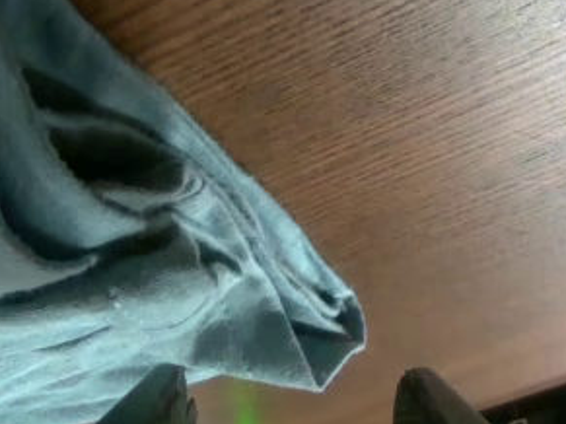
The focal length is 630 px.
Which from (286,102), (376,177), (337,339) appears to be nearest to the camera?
(286,102)

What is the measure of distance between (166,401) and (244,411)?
0.574 feet

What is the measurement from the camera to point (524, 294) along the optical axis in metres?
0.207

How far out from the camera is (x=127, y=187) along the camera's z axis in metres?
0.111

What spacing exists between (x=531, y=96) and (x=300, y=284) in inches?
2.76

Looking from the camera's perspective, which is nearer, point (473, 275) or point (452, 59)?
point (452, 59)

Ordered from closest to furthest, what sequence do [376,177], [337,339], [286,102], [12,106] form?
1. [12,106]
2. [286,102]
3. [376,177]
4. [337,339]

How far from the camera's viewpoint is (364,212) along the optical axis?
0.149 m

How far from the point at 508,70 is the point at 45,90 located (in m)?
0.082

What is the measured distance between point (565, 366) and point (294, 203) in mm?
200

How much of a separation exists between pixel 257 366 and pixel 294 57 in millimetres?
91

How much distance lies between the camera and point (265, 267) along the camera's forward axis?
0.482 feet

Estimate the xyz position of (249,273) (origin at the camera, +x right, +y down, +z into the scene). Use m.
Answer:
(-0.007, 0.014, 0.145)

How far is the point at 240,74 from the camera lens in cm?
10.6

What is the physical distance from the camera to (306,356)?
0.174 m

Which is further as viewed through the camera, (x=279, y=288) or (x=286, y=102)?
(x=279, y=288)

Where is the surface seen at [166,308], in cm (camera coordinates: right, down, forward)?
(-2.4, 2.0, 13.3)

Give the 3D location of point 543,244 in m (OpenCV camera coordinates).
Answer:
(0.074, 0.009, 0.180)

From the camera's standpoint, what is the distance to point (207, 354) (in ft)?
0.538

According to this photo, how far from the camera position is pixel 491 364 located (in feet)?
0.853

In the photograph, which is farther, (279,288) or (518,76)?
(279,288)

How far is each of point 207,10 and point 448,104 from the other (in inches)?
2.08

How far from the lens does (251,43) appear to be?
0.101m
